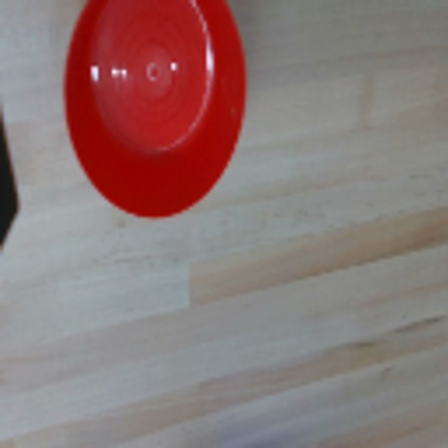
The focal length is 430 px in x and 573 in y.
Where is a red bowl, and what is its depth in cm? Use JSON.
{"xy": [155, 106], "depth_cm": 32.3}
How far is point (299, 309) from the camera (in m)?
0.434
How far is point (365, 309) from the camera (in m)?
0.458
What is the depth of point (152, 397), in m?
0.427
